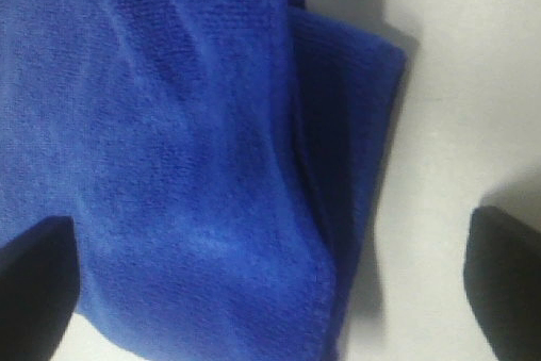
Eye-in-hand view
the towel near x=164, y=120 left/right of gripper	left
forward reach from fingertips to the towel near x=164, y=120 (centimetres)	2.9
